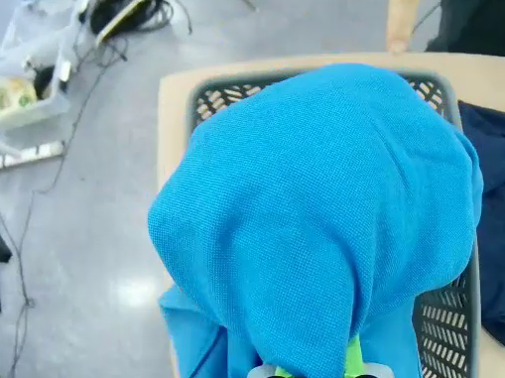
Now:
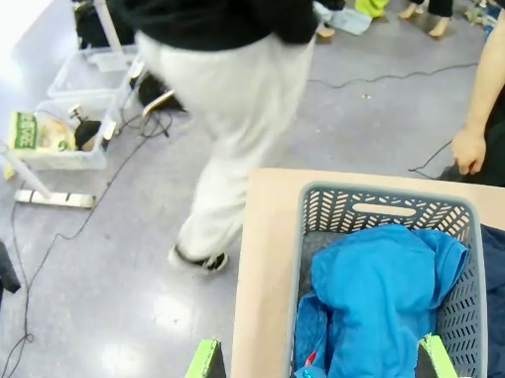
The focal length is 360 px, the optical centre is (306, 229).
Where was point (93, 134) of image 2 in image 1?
[49, 80]
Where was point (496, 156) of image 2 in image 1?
[487, 19]
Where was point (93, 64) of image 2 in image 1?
[40, 11]
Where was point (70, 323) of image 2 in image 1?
[65, 277]
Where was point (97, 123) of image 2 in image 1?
[51, 68]
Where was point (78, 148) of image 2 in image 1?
[39, 98]
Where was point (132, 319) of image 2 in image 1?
[121, 258]
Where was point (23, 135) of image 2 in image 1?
out of view
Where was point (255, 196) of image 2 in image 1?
[169, 111]
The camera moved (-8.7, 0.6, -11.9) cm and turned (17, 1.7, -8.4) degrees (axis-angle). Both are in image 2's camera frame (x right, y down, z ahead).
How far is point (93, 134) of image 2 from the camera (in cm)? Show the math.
Match in image 1: (49, 80)
Lens distortion: too large to triangulate
Depth by eye: about 151.1 cm
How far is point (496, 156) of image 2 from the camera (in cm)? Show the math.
Match in image 1: (487, 19)
Lens distortion: too large to triangulate
Depth by eye: about 74.6 cm
